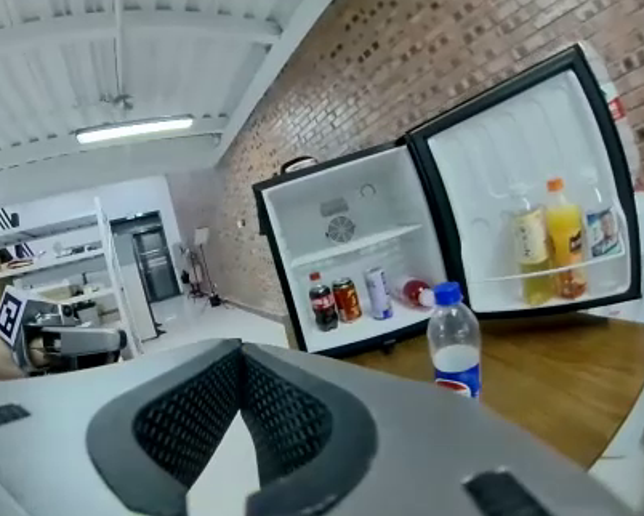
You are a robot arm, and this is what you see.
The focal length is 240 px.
what is distance of the point at <290, 196> to the camera
A rough figure will do. Use a full sentence. -> Seen from the camera, the point at <290, 196> lies at a depth of 0.7 metres.
Could you check if the bottle at <455, 342> is closer to the camera than 0.2 metres? -> nope
Find the distance between the point at <213, 64> and the camera. A rough figure will do. Use a full sentence. -> The depth at the point at <213, 64> is 1.8 metres.
